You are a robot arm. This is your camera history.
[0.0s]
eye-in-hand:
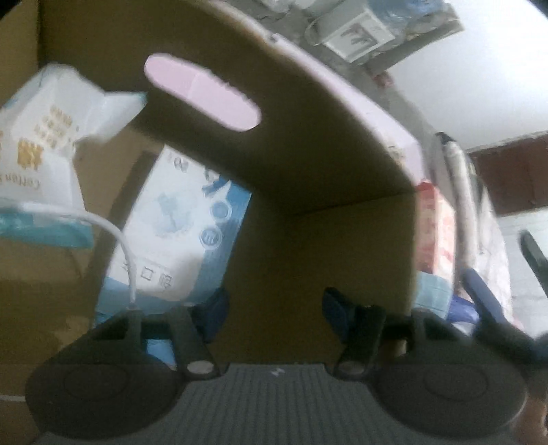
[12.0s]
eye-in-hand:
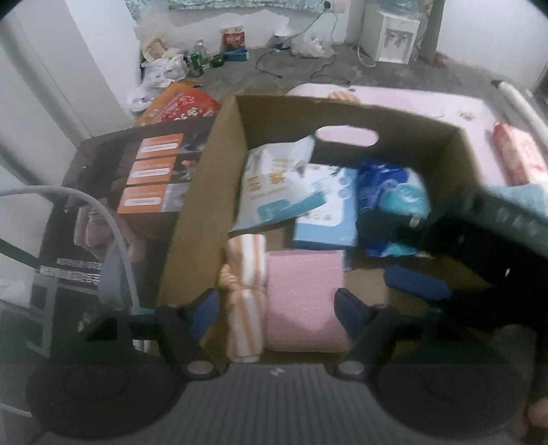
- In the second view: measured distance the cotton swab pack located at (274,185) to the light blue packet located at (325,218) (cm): 7.0
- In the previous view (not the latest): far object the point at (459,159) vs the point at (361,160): point at (459,159)
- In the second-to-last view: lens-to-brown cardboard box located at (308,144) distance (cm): 13.3
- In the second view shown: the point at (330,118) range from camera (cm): 27.3
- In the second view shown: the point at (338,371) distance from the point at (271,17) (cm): 170.2
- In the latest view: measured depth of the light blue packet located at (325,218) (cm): 29.0
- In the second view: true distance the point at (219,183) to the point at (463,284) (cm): 27.4
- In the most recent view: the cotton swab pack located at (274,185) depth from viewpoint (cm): 27.8
